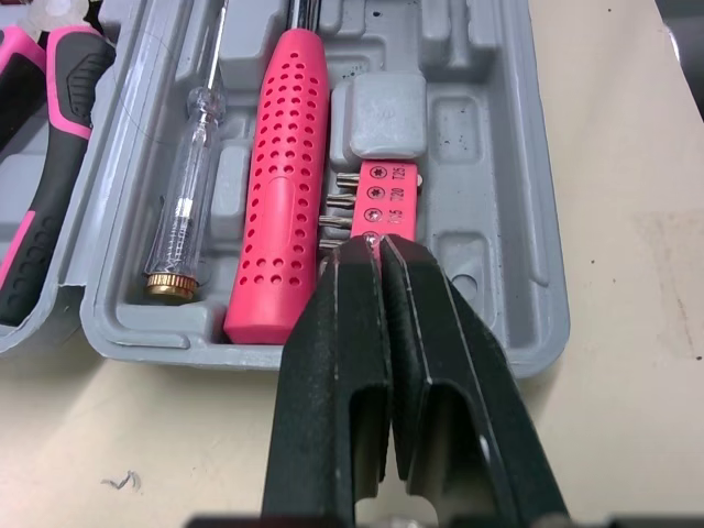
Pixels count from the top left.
Operator: Give the depth of the pink bit holder near [385, 191] relative to the camera. Report lengths in millimetres. Just the number.
Robot: 116
Operator: Estimate the camera's range to the pink-handled driver near [275, 198]. Report lengths in millimetres. Just the number.
Robot: 116
Operator: How much jaw opening does the pink-handled driver near [275, 198] require? Report lengths in millimetres. Just the number.
Robot: 21
